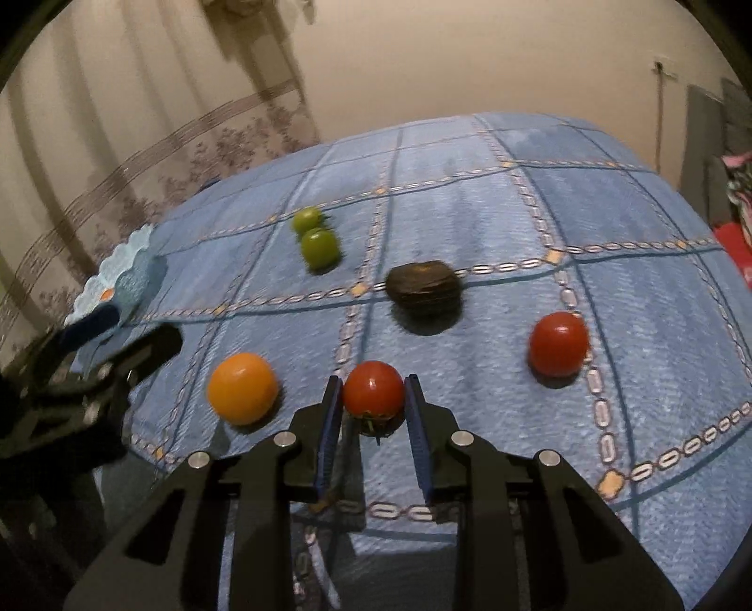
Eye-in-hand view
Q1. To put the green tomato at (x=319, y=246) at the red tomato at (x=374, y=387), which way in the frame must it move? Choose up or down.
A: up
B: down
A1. B

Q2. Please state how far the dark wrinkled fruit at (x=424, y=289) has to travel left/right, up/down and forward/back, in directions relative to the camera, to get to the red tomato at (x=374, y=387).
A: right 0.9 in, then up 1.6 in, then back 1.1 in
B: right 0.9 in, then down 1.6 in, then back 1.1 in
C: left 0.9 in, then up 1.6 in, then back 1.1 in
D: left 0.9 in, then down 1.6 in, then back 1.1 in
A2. D

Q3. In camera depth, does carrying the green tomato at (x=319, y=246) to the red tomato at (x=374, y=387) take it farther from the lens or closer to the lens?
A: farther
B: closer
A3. B

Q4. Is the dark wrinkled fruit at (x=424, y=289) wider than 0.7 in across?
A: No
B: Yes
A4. B

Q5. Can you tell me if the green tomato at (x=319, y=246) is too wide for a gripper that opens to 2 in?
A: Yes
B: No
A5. B

